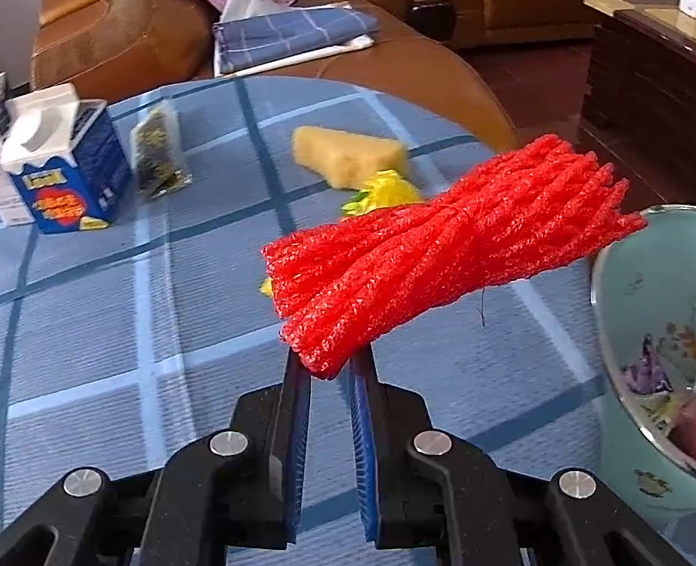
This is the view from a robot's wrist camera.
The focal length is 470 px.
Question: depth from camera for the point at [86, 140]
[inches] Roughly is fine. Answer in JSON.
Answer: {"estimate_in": 12}

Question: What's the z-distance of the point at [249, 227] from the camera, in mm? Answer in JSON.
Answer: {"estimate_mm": 314}

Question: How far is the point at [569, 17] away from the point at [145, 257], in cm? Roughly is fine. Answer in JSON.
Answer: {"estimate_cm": 215}

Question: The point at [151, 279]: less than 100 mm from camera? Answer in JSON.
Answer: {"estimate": false}

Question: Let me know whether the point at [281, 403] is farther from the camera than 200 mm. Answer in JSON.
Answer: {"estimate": false}

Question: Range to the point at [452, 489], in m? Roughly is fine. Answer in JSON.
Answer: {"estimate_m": 0.07}

